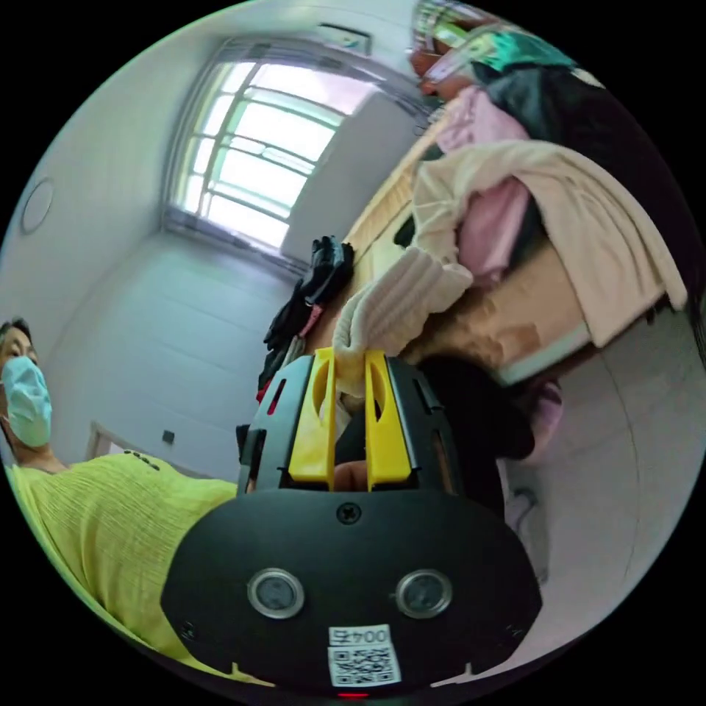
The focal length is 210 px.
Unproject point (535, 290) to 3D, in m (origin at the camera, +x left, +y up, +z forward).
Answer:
(-0.311, 0.123, 0.266)

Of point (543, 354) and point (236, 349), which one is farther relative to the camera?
point (236, 349)

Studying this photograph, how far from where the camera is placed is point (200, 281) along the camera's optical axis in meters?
2.357

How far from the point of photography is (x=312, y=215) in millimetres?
2404

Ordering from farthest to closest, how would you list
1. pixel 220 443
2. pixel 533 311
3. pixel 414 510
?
pixel 220 443 > pixel 533 311 > pixel 414 510

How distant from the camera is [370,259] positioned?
3.369ft

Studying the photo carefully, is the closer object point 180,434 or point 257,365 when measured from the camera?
point 180,434

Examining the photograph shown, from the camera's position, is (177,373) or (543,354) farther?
(177,373)

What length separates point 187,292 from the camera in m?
2.200

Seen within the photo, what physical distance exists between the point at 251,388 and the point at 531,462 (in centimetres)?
248.8

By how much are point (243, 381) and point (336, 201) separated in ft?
8.246

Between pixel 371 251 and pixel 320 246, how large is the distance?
45.2 centimetres

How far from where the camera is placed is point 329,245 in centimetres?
129.9

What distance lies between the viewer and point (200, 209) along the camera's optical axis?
2256 millimetres

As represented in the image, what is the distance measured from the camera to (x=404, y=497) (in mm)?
49

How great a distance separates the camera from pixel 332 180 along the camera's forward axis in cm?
200.5

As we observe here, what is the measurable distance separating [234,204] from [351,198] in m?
1.818

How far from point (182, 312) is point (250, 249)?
1472mm

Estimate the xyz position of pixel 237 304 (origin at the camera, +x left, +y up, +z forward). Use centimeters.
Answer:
(163.7, 79.0, 253.2)

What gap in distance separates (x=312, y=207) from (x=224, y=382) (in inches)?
97.57

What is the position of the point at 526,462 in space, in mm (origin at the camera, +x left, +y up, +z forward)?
(-705, -415, 626)

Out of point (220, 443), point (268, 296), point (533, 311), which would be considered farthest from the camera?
point (268, 296)

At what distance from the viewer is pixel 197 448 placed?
162.2cm
